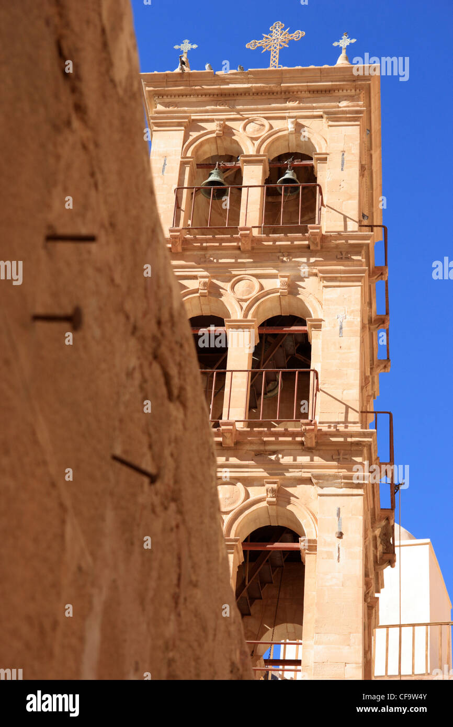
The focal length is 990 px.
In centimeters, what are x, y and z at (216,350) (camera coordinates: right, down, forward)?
(-19, -26, 1950)

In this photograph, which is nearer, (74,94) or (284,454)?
(74,94)

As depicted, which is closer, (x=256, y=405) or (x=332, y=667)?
(x=332, y=667)

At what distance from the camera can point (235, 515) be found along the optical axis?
15758 millimetres

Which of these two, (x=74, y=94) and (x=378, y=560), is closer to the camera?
(x=74, y=94)

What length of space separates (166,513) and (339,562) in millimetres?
11913

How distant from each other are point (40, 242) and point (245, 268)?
16435 millimetres

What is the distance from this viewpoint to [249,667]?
201 inches

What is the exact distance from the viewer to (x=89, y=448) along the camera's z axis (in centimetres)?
276

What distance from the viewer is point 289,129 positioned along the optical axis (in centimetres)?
2075

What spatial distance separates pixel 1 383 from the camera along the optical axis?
7.25 ft

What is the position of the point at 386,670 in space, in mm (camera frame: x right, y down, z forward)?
(3358, 6426, 20656)

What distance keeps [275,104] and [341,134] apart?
1797 mm

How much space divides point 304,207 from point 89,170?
1905 centimetres

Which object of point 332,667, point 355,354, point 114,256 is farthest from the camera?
point 355,354

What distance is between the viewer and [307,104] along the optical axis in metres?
21.1

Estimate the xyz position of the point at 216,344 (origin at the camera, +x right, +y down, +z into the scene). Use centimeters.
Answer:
(-20, -37, 1894)

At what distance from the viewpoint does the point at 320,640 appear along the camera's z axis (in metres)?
14.2

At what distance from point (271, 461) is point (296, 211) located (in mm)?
7397

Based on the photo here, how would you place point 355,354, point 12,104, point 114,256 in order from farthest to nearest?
point 355,354, point 114,256, point 12,104

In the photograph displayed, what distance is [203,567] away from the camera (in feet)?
13.5

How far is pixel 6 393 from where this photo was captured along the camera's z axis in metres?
2.23

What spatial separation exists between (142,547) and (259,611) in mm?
15869
